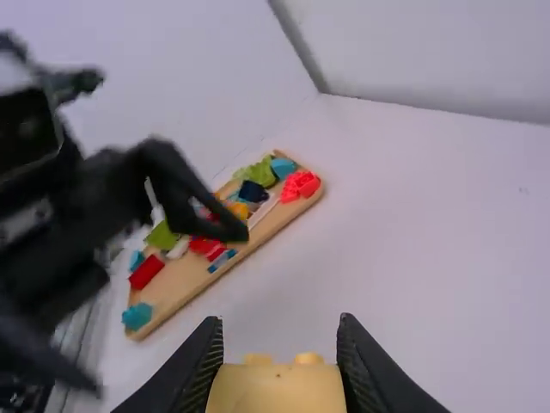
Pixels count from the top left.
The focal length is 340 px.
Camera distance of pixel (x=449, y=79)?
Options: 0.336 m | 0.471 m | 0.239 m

0.471 m

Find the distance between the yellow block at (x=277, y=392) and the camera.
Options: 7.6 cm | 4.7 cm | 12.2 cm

7.6 cm

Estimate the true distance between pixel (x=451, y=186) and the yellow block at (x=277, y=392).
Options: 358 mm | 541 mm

358 mm

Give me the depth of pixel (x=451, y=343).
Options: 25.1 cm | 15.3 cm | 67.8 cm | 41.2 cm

25.1 cm

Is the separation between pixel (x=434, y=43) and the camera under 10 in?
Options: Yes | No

No

